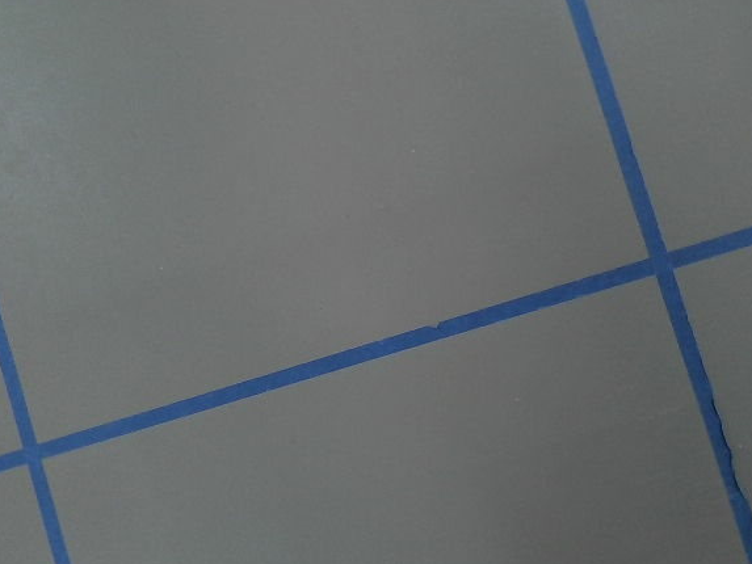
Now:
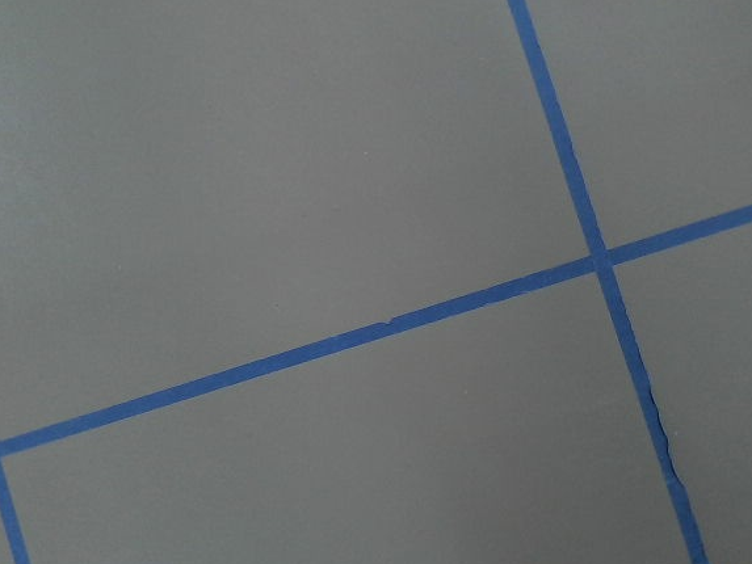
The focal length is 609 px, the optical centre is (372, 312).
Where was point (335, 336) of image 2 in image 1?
[381, 340]
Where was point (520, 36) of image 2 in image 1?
[577, 28]
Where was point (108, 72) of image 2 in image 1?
[151, 69]
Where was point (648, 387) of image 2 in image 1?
[711, 397]
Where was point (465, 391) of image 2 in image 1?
[516, 398]
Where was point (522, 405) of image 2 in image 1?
[577, 414]
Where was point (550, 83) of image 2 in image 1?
[608, 77]
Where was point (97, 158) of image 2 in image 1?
[140, 156]
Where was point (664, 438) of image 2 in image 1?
[727, 451]
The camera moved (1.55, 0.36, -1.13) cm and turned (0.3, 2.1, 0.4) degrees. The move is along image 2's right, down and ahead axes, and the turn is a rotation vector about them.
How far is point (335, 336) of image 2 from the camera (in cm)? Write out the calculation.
Match in image 1: (381, 340)
Lens distortion: small
Without the rotation = (381, 340) rotated by (-0.3, -2.1, -0.4) degrees = (359, 343)
Shift in x = 359 - 335 = 24 px
Pixels from centre = 359 - 372 = -13 px
Depth = (focal length * move right - pixels from centre * move ahead) / shift = (609 * 1.55 - (-13) * (-1.13)) / 24 = (943.95 - 14.69) / 24 = 929.26 / 24 = 38.7 cm
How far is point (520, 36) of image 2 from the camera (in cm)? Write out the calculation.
Match in image 1: (577, 28)
Lens distortion: small
Without the rotation = (577, 28) rotated by (-0.3, -2.1, -0.4) degrees = (550, 34)
Shift in x = 550 - 520 = 30 px
Pixels from centre = 550 - 372 = 178 px
Depth = (focal length * move right - pixels from centre * move ahead) / shift = (609 * 1.55 - 178 * (-1.13)) / 30 = (943.95 - (-201.14)) / 30 = 1145.09 / 30 = 38.2 cm
